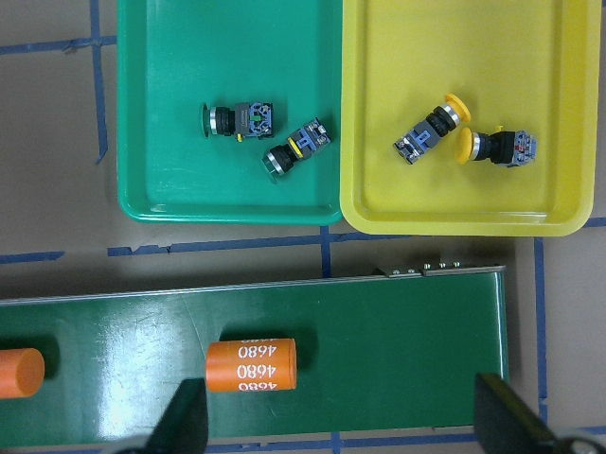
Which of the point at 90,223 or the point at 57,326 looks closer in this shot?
the point at 57,326

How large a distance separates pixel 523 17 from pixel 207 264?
1.447 ft

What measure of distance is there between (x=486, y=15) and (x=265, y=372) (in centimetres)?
43.8

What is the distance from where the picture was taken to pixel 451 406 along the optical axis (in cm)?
42.9

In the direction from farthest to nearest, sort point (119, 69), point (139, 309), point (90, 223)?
point (90, 223) > point (119, 69) > point (139, 309)

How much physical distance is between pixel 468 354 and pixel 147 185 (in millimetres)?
383

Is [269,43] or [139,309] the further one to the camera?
[269,43]

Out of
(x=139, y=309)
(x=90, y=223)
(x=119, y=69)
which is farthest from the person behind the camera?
(x=90, y=223)

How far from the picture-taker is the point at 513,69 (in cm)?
47.9

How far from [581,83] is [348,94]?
241 mm

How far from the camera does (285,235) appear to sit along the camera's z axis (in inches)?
19.62

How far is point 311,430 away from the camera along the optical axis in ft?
1.43

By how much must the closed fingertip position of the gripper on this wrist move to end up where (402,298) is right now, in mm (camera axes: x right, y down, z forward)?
(83, 12, 267)

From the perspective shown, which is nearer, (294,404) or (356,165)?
(294,404)

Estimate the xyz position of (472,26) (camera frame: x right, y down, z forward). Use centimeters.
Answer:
(18.2, -21.8, 47.8)

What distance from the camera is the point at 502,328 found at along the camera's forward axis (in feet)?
1.40

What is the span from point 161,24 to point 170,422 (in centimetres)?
47.9

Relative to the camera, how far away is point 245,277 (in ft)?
1.65

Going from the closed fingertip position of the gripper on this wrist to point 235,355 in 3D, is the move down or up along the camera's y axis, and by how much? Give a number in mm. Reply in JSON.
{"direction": "down", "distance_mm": 62}

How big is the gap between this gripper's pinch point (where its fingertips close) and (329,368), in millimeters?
286

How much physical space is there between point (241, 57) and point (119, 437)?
1.376 feet

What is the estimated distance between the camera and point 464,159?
46.2cm

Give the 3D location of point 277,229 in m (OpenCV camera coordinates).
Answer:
(-0.031, 0.003, 0.498)

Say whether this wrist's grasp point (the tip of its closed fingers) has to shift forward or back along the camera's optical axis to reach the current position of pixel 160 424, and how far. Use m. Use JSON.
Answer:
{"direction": "back", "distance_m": 0.043}

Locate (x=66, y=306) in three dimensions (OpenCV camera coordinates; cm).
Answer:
(-23.7, 7.9, 43.7)

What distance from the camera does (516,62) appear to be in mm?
479

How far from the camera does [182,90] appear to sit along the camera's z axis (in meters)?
0.49
